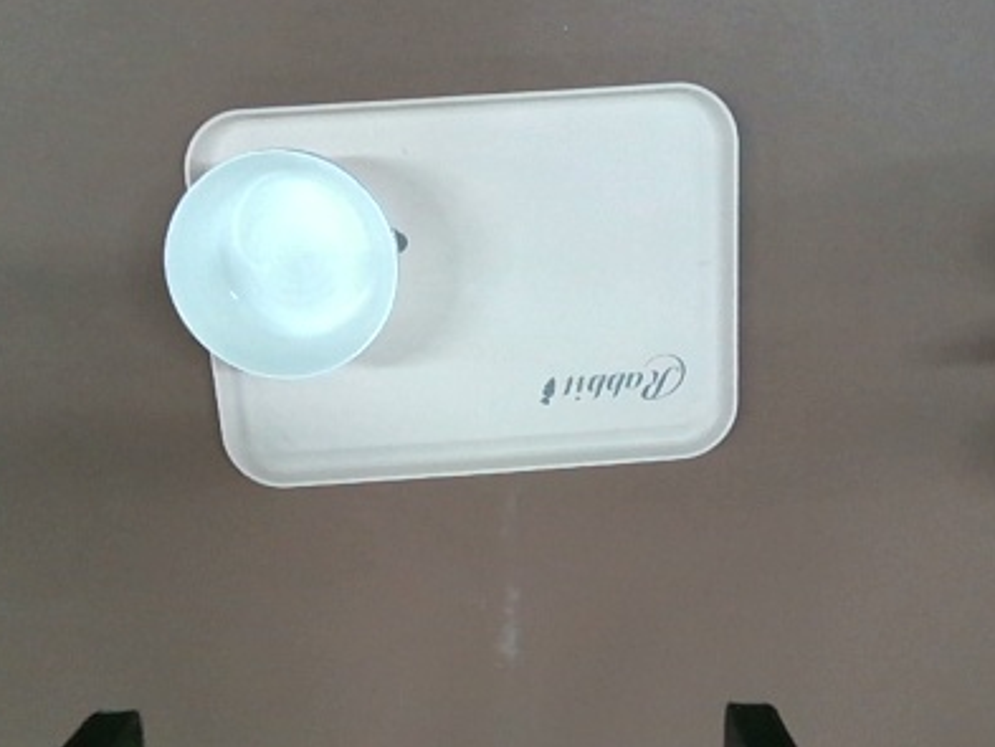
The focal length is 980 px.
depth of the white bowl near (x=282, y=249)
a. 220 inches
b. 101 inches
c. 47 inches
d. 21 inches
d.
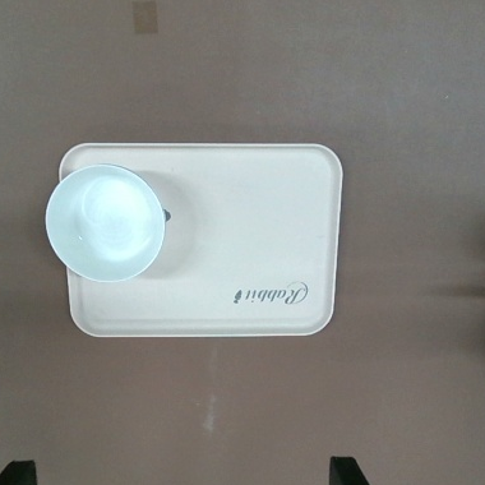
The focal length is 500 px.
depth of the white bowl near (x=104, y=212)
a. 21 inches
b. 30 inches
a.
